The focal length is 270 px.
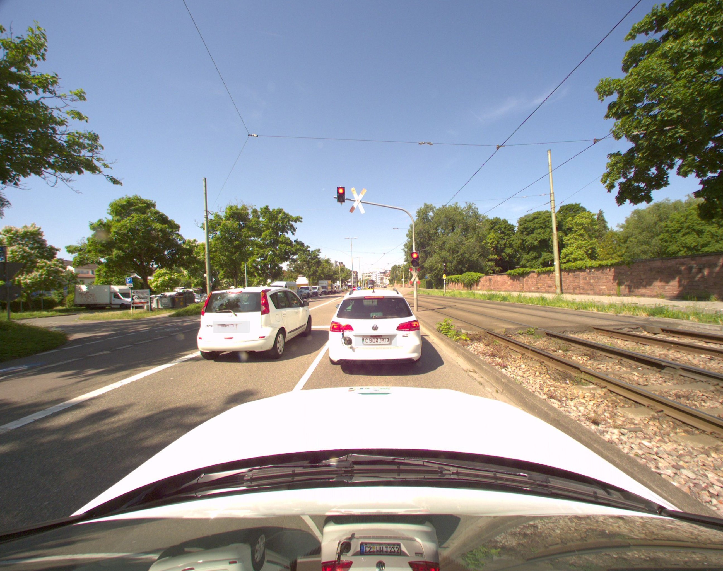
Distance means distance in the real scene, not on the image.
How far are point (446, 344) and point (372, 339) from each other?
2672mm

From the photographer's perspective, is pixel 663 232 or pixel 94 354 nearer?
pixel 94 354

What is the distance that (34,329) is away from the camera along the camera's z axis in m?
9.32

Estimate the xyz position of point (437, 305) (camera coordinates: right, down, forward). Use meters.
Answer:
(4.31, 1.33, 16.43)

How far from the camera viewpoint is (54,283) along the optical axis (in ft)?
93.2

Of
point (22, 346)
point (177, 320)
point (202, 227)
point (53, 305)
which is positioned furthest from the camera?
point (53, 305)

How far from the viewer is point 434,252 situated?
55496mm

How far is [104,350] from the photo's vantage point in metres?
7.86

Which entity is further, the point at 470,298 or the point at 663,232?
the point at 663,232

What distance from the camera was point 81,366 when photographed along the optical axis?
588cm

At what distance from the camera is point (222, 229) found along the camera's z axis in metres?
24.1

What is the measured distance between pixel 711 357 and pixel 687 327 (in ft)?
10.6

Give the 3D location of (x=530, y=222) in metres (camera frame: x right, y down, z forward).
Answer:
(46.34, -17.16, 76.48)

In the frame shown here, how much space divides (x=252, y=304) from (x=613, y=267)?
20.1 meters

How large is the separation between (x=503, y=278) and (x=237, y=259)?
2719cm

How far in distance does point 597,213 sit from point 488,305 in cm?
7373

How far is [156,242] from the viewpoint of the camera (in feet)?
76.1

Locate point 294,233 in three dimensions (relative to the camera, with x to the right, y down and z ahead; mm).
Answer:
(-9554, -6666, 36045)

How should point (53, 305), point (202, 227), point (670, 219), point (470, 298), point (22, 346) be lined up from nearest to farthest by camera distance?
point (22, 346) < point (470, 298) < point (202, 227) < point (53, 305) < point (670, 219)

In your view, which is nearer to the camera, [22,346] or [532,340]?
[532,340]

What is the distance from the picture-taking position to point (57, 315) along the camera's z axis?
2665cm

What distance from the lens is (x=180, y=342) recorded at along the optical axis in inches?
322

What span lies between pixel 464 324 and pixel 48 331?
48.9ft
